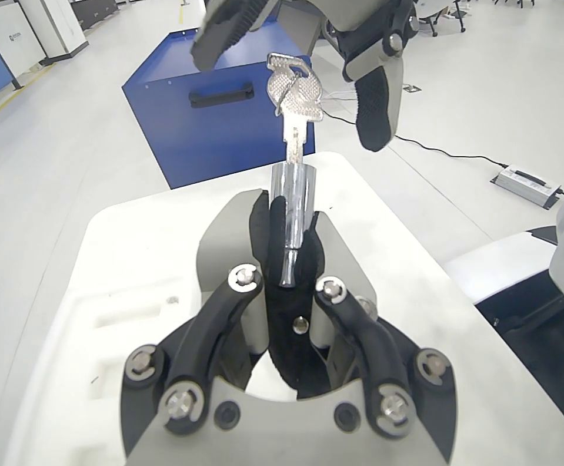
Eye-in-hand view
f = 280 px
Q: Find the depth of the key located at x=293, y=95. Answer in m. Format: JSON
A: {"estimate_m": 0.13}
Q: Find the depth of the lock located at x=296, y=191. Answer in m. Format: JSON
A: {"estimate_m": 0.11}
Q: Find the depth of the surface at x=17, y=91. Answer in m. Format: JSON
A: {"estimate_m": 3.83}
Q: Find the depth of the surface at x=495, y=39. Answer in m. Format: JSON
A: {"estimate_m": 3.02}
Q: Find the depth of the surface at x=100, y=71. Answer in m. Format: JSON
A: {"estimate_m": 3.84}
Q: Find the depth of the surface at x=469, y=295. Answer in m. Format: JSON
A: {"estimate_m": 0.66}
